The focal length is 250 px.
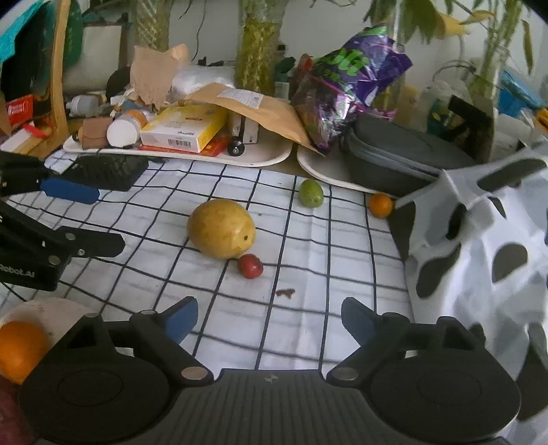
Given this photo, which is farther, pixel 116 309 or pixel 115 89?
pixel 115 89

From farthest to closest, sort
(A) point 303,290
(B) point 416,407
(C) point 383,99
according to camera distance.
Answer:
(C) point 383,99, (A) point 303,290, (B) point 416,407

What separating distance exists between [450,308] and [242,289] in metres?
0.18

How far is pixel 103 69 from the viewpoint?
63.3 centimetres

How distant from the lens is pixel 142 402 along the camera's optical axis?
0.133ft

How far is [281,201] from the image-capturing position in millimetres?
294

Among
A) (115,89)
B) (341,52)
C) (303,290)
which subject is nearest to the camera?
(303,290)

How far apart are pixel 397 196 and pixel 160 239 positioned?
274 millimetres

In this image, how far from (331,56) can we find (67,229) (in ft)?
1.18

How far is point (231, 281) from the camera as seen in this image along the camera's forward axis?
21.7 centimetres

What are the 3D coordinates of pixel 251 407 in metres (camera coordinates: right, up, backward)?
(-0.004, -0.034, -0.044)

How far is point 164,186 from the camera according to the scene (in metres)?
0.29

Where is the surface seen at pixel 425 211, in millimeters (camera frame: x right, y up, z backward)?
(174, 30, -249)

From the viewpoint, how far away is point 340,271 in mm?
232

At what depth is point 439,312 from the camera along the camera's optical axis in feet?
0.57

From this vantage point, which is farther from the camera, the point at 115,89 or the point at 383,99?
the point at 115,89

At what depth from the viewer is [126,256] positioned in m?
0.22

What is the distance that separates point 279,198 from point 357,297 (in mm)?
144

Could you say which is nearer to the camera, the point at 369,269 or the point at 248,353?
the point at 248,353

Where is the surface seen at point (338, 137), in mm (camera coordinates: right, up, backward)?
(95, 140, -328)

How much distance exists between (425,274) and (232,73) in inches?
18.00

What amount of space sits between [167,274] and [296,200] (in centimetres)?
16.6

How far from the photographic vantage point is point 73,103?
0.60m
